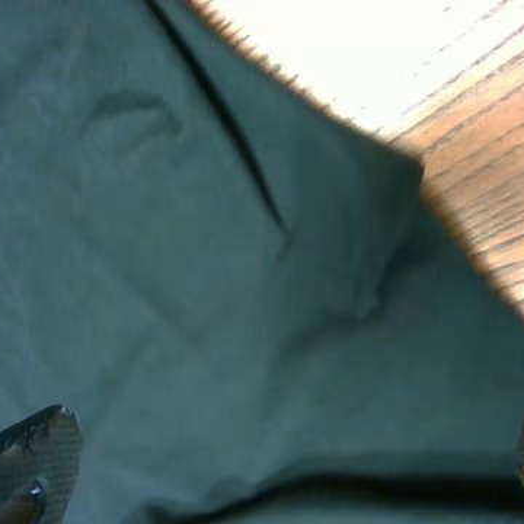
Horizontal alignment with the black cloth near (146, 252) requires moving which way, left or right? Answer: Left.
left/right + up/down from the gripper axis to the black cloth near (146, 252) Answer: Left 8 cm / down 3 cm.
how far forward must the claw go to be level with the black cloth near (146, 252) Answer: About 15 cm.
